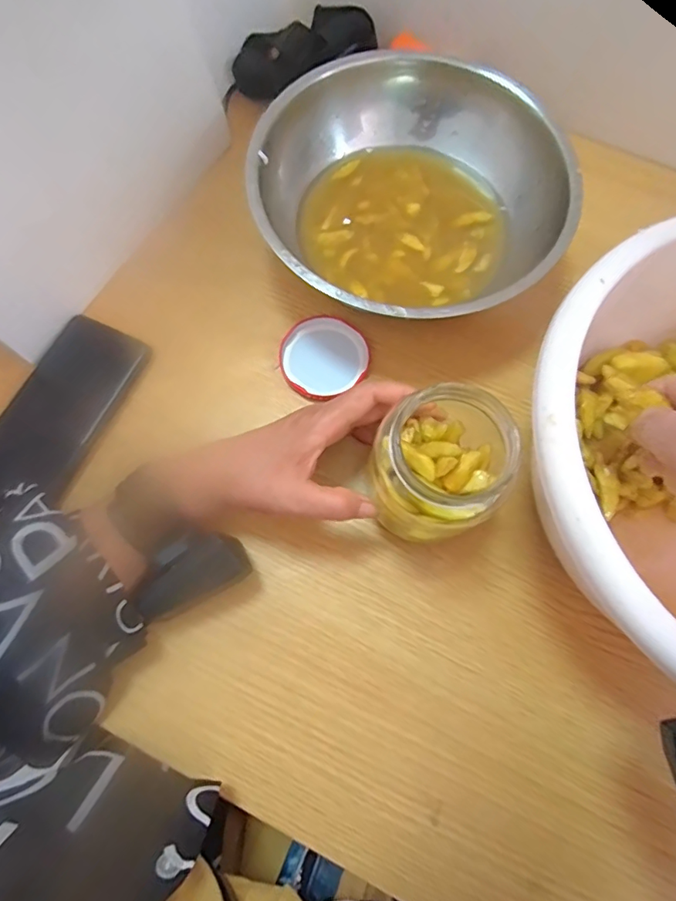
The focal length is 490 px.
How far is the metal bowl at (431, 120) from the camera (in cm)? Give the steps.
Endpoints: (246, 185), (582, 185)
True size: about 27.3 cm
Size in pixels = 582 - 246 = 336 px
Distance from the camera = focal length * true size / size in pixels = 490 * 27.3 / 336 = 39.8 cm
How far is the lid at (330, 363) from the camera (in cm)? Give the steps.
Endpoints: (279, 358), (370, 358)
True size: about 7.3 cm
Size in pixels = 370 - 279 = 91 px
Distance from the camera = focal length * true size / size in pixels = 490 * 7.3 / 91 = 39.3 cm
